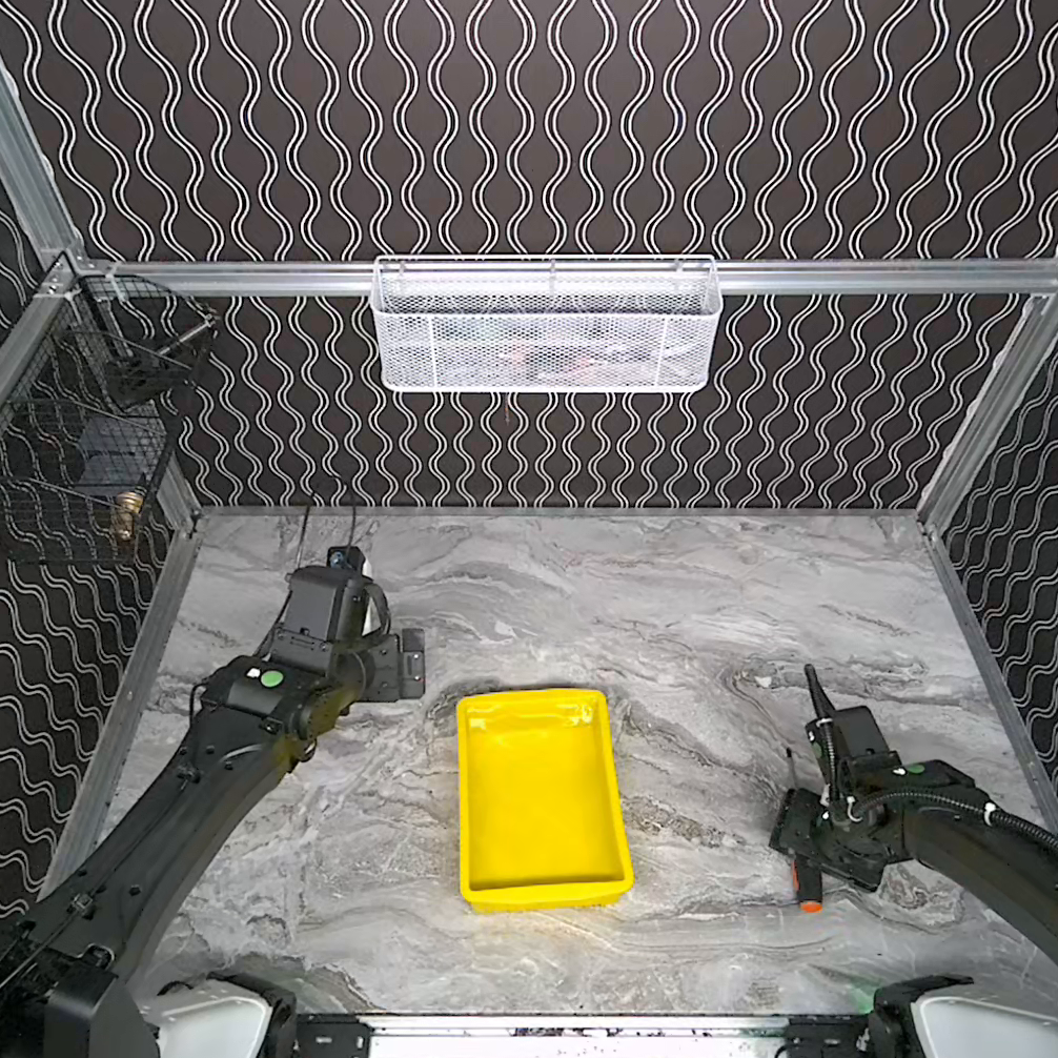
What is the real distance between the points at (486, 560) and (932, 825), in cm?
71.5
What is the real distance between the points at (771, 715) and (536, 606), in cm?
34.6
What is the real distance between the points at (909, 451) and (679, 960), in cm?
81.2
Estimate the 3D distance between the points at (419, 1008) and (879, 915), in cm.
50.0
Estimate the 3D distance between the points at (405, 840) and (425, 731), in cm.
14.0
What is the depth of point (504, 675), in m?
1.046
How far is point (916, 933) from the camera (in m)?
0.843
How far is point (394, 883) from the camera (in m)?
0.876
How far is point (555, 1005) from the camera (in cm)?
79.8
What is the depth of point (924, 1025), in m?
0.639
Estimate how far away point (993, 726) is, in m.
0.999
